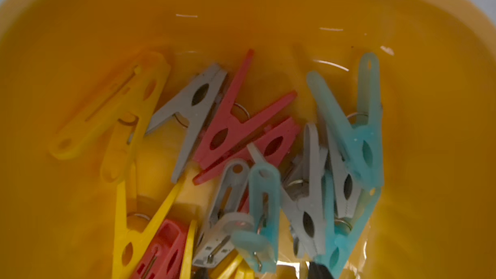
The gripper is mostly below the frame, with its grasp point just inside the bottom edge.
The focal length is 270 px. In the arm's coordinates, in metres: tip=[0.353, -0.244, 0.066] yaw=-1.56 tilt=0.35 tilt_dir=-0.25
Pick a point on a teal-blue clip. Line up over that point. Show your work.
Teal-blue clip: at (255, 245)
Going straight down, the gripper lands at: (245, 241)
Gap right in the picture ~ 0.004 m
Gap up in the picture ~ -0.002 m
Picture right, in the arm's axes = (cos(yaw), sin(yaw)) = (cos(-1.56), sin(-1.56)) = (0.011, -1.000)
Picture up, in the arm's axes = (-sin(yaw), cos(yaw)) = (1.000, 0.011)
Move = gap right * picture right + gap up * picture up = 0.004 * (0.011, -1.000) + (-0.002) * (1.000, 0.011) = (-0.002, -0.004) m
Target = tip + move = (0.353, -0.244) + (-0.002, -0.004) = (0.351, -0.248) m
Length of the move = sqrt((-0.002)**2 + (-0.004)**2) = 0.004 m
Lined up already (within 0.02 m)? 0.004 < 0.02, so yes
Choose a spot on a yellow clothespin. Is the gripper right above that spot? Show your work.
Yellow clothespin: at (120, 109)
Going straight down, the gripper lands at: (245, 241)
Gap right in the picture ~ -0.051 m
Gap up in the picture ~ 0.053 m
Picture right, in the arm's axes = (cos(yaw), sin(yaw)) = (cos(-1.56), sin(-1.56)) = (0.011, -1.000)
Picture up, in the arm's axes = (-sin(yaw), cos(yaw)) = (1.000, 0.011)
Move = gap right * picture right + gap up * picture up = -0.051 * (0.011, -1.000) + 0.053 * (1.000, 0.011) = (0.052, 0.052) m
Target = tip + move = (0.353, -0.244) + (0.052, 0.052) = (0.405, -0.192) m
Length of the move = sqrt(0.052**2 + 0.052**2) = 0.074 m
Lined up (within 0.02 m)? 0.074 >= 0.02, so no
